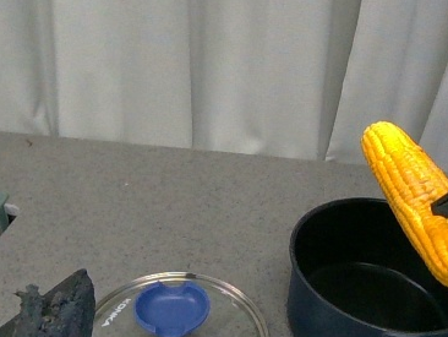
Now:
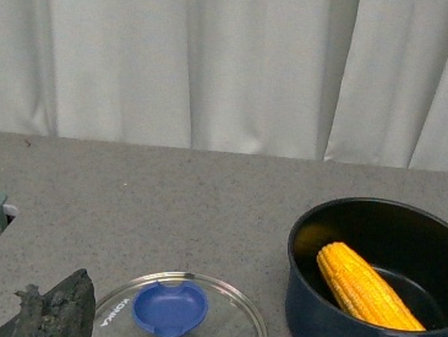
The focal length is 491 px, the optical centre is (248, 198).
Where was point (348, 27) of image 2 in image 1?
[350, 28]
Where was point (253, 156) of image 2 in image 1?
[255, 156]
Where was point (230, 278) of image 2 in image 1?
[232, 279]
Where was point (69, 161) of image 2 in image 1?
[70, 160]
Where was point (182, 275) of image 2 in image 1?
[184, 275]
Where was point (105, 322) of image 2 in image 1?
[107, 322]
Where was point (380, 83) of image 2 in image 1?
[381, 84]
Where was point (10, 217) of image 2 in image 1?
[11, 217]
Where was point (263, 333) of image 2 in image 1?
[265, 334]
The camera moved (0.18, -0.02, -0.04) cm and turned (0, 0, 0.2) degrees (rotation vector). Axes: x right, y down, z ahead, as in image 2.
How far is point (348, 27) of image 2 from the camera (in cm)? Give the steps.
In image 1: (350, 28)
Lens distortion: small
With the camera's turn undone = (350, 28) rotated by (0, 0, -0.2) degrees = (349, 28)
Shift in x = 349 - 348 = 1 px, too small to triangulate
Estimated depth ≈ 62.1 cm
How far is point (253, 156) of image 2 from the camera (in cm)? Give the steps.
In image 1: (255, 156)
Lens distortion: small
With the camera's turn undone = (255, 156) rotated by (0, 0, -0.2) degrees = (255, 156)
Shift in x = 255 - 253 = 2 px, too small to triangulate
Estimated depth ≈ 72.6 cm
